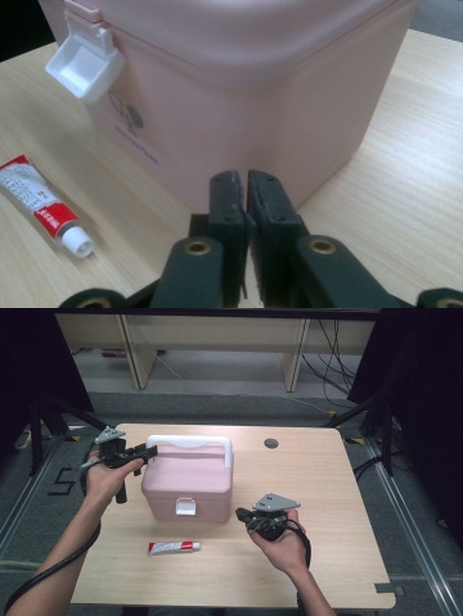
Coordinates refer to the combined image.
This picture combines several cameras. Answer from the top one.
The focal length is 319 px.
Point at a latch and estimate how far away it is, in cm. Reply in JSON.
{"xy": [82, 61], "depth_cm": 16.8}
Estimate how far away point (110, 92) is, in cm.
20.5
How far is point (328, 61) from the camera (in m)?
0.129
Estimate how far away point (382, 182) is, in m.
0.235
